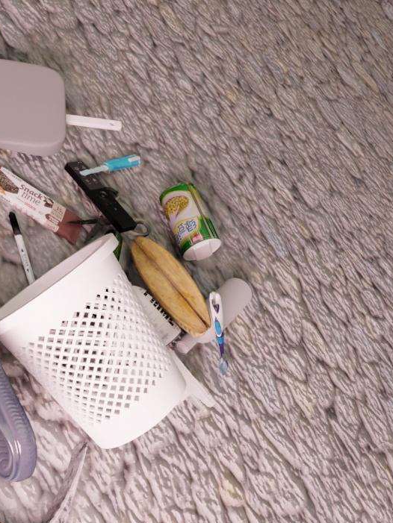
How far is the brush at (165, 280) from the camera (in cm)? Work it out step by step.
Opposite edges: (132, 240), (209, 328)
Actual size parallel to the image plane ≈ 17.5 cm
Apparent size = sqrt((209 - 132)^2 + (328 - 240)^2) = 117 px
Focal length ≈ 690 px
Depth = focal length * actual size / apparent size = 690 * 17.5 / 117 = 103.2 cm
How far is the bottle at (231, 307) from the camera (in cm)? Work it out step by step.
Opposite edges: (246, 282), (179, 352)
Actual size parallel to the image plane ≈ 15.2 cm
Apparent size = sqrt((246 - 179)^2 + (352 - 282)^2) = 97 px
Depth = focal length * actual size / apparent size = 690 * 15.2 / 97 = 108.1 cm
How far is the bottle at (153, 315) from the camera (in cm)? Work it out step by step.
Opposite edges: (137, 285), (173, 343)
Actual size parallel to the image plane ≈ 9.9 cm
Apparent size = sqrt((173 - 137)^2 + (343 - 285)^2) = 68 px
Depth = focal length * actual size / apparent size = 690 * 9.9 / 68 = 100.5 cm
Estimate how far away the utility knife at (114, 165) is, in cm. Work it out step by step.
Opposite edges: (79, 172), (141, 158)
Actual size parallel to the image plane ≈ 10.5 cm
Apparent size = sqrt((141 - 79)^2 + (172 - 158)^2) = 64 px
Depth = focal length * actual size / apparent size = 690 * 10.5 / 64 = 113.2 cm
